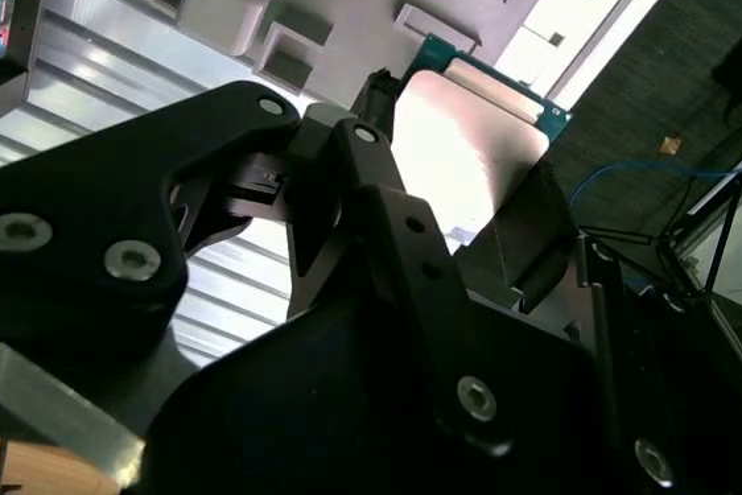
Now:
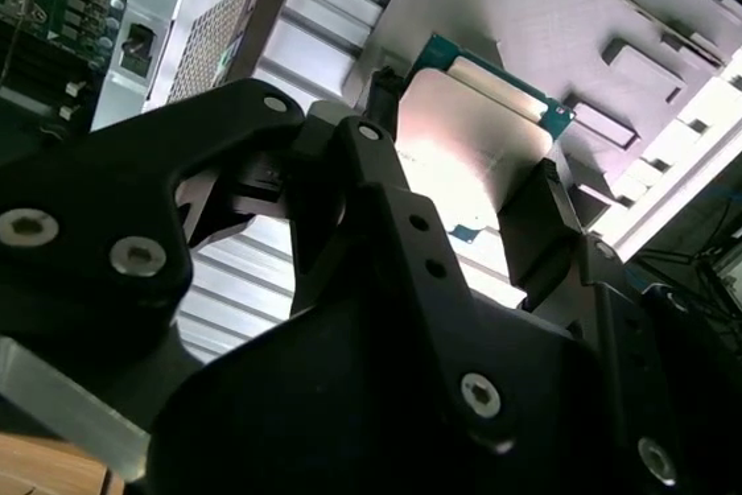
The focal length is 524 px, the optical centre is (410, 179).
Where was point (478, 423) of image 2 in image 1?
on the gripper
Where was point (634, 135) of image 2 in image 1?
[475, 43]
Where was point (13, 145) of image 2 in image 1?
out of view
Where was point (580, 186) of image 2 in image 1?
hidden
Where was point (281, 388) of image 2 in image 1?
on the gripper
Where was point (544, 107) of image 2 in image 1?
moved
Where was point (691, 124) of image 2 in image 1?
[543, 35]
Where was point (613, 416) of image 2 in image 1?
on the gripper
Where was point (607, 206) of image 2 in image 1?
hidden
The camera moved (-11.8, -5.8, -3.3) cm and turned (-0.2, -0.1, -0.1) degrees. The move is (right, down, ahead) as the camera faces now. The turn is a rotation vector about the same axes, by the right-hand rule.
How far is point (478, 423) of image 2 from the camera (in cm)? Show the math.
Match in image 1: it moves with the camera, so can't triangulate
Estimated depth ≈ 6.0 cm
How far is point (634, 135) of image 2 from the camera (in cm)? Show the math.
Match in image 1: (475, 43)
Lens distortion: small
With the camera's turn undone = (475, 43) rotated by (0.2, 0.1, 0.1) degrees = (476, 41)
Shift in x = 476 - 634 = -158 px
Pixels from centre = 476 - 410 = 66 px
Depth = (focal length × move right - pixels from centre × move ahead) / shift = (524 × (-11.8) - 66 × (-3.3)) / (-158) = (-6183.2 - (-217.8)) / (-158) = -5965.4 / (-158) = 37.8 cm
